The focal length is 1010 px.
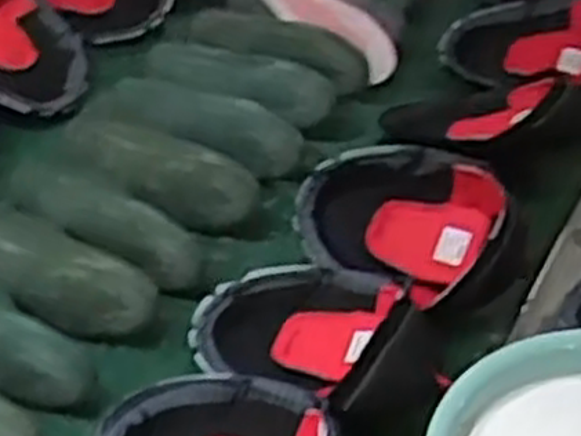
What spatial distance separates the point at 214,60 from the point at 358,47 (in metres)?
0.186

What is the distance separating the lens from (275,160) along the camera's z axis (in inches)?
41.91

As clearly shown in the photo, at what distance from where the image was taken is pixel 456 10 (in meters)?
1.338

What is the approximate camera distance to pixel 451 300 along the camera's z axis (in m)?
0.943

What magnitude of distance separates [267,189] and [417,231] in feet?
0.516

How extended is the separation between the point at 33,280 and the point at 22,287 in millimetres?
13

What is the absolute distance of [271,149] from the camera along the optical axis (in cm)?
106.7

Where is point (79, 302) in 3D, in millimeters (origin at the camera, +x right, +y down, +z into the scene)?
(-187, 75, 872)

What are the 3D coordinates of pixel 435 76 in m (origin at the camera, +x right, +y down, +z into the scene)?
(0.165, -0.165, 1.249)

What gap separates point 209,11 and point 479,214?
44.3cm

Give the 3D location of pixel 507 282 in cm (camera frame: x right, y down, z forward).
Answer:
(20.0, 6.3, 99.4)

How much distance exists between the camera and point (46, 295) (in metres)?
0.873

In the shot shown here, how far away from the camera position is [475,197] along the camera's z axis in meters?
0.994

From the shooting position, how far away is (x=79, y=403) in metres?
0.812

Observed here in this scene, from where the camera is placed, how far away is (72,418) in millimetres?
824

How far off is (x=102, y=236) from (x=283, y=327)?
194 mm

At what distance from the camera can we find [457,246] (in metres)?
0.983
